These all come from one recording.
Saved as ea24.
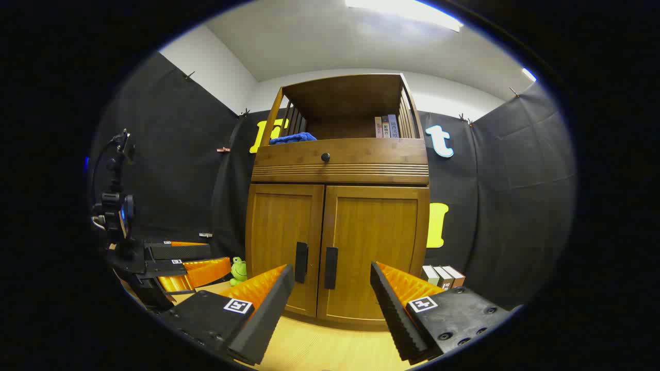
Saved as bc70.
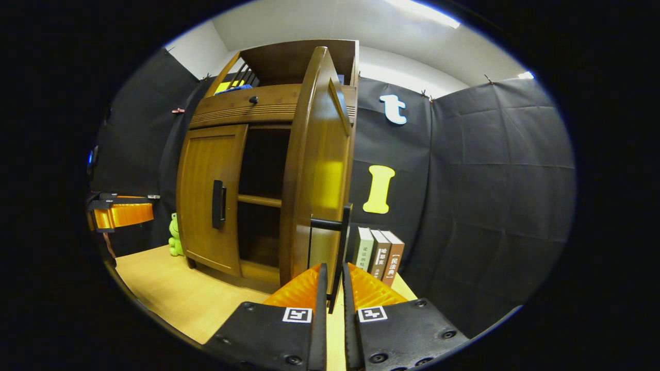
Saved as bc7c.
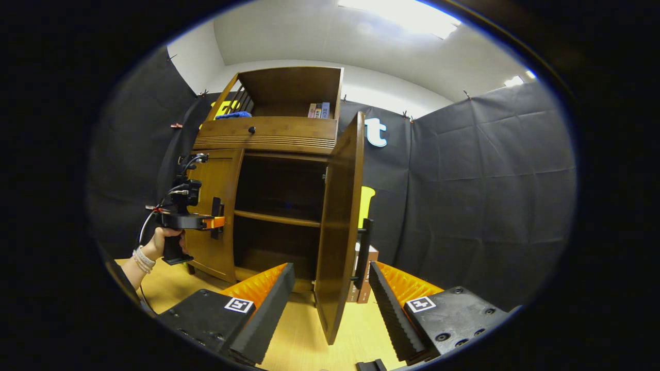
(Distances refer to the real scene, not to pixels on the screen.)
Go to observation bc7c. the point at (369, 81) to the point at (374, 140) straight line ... 140 cm
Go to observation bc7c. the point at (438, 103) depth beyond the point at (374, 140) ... 75 cm
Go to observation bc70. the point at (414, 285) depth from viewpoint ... 87 cm
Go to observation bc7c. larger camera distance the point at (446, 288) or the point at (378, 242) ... the point at (378, 242)
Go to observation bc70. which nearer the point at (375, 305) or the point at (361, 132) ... the point at (375, 305)
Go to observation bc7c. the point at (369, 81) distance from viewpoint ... 172 cm
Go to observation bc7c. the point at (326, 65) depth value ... 171 cm
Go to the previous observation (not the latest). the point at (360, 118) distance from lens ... 92 cm
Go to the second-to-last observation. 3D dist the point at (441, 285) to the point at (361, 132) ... 117 cm
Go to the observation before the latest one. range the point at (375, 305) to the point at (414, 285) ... 120 cm
